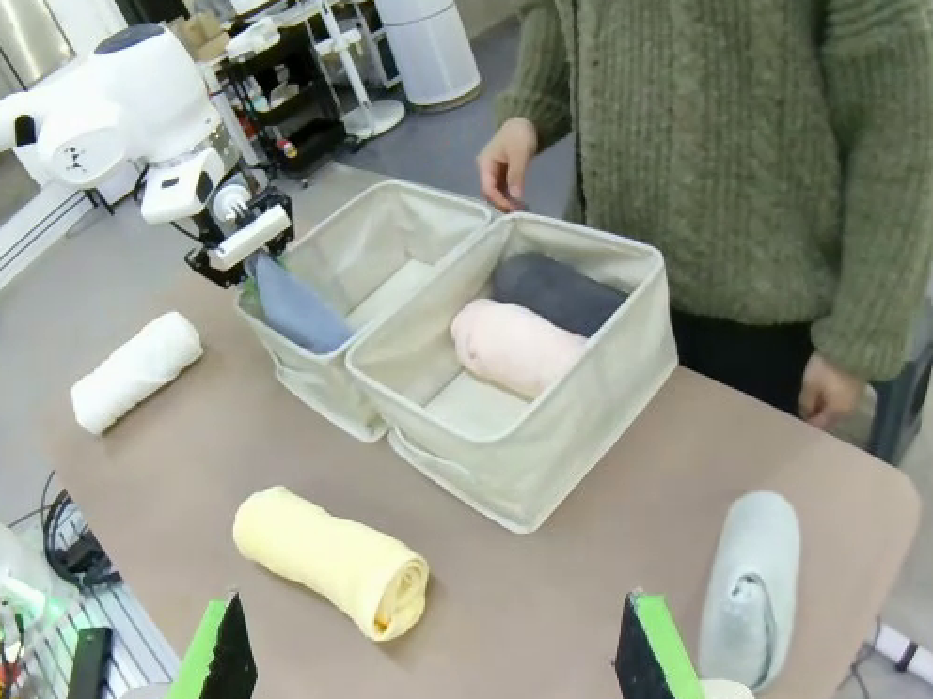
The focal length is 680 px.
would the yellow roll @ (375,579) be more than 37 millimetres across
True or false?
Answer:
true
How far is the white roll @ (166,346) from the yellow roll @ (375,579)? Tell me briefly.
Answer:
Roughly 561 millimetres.
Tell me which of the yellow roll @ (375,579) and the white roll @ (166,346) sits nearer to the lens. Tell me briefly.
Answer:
Should be the yellow roll.
